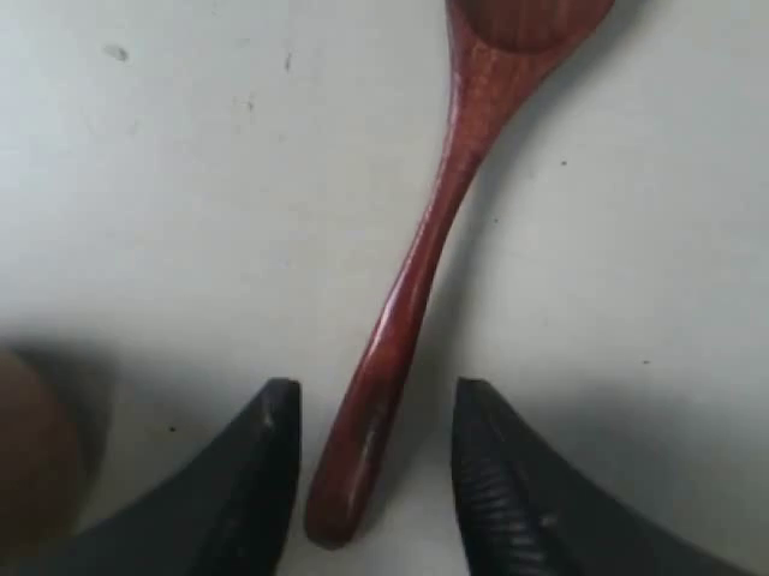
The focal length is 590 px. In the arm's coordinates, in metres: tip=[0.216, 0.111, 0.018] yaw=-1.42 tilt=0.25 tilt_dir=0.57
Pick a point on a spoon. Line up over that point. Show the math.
Spoon: at (508, 42)
Where the gripper would land: (386, 388)
Error right in the picture ≈ 0.025 m
Error up in the picture ≈ 0.079 m
Picture right, in the arm's axes = (cos(yaw), sin(yaw)) = (cos(-1.42), sin(-1.42)) = (0.150, -0.989)
Picture up, in the arm's axes = (-sin(yaw), cos(yaw)) = (0.989, 0.150)
Move = error right · picture right + error up · picture up = 0.025 · (0.150, -0.989) + 0.079 · (0.989, 0.150) = (0.082, -0.013) m
Target = tip + move = (0.216, 0.111) + (0.082, -0.013) = (0.298, 0.098) m
Length of the move = √(0.082² + (-0.013)²) = 0.083 m
Lined up to begin with (within 0.02 m)? 0.083 ≥ 0.02, so no
